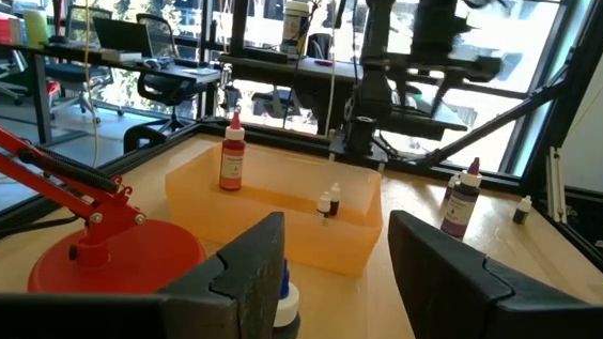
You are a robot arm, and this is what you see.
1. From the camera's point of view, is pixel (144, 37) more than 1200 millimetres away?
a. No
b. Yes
b
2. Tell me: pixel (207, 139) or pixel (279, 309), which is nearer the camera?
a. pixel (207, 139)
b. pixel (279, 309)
b
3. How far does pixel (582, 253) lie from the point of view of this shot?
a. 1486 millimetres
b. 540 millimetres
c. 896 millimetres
b
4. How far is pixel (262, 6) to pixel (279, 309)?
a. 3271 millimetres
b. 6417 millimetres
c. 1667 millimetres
a
